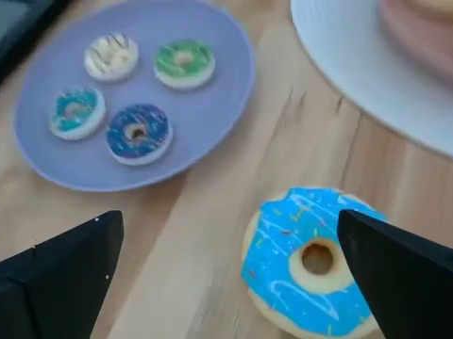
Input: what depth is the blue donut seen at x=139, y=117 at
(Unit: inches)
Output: I'd say 8.6 inches.
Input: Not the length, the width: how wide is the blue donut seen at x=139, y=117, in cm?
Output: roughly 4.6 centimeters
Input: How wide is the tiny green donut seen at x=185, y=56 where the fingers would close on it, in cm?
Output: Looks like 4.4 centimeters.
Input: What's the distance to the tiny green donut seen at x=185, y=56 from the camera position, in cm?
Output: Roughly 23.7 centimeters.
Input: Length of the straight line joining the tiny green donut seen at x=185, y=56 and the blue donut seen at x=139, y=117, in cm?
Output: I'd say 6.2 centimeters.
